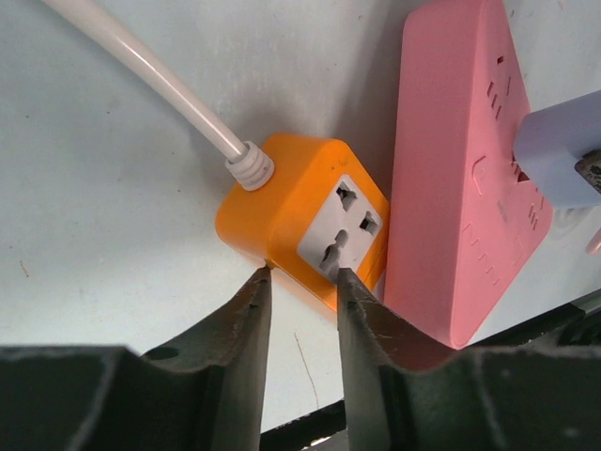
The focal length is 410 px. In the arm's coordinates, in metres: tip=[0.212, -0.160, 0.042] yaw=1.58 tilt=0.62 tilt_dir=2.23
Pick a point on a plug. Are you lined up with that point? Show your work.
Plug: pixel (308, 223)
Going straight down, the gripper lands at: (305, 277)
Error right in the image ~ -0.002 m
Error up in the image ~ 0.025 m
Image right, in the arm's axes = (cos(yaw), sin(yaw)) = (cos(1.58), sin(1.58)) = (-0.009, 1.000)
Image up, in the arm's axes = (-sin(yaw), cos(yaw)) = (-1.000, -0.009)
Move = error right * image right + error up * image up = -0.002 * (-0.009, 1.000) + 0.025 * (-1.000, -0.009) = (-0.025, -0.002) m
Goal = tip + move = (0.212, -0.160) + (-0.025, -0.002) = (0.187, -0.162) m
Distance to move = sqrt((-0.025)**2 + (-0.002)**2) = 0.025 m
Lined up (within 0.02 m)? 0.025 >= 0.02, so no
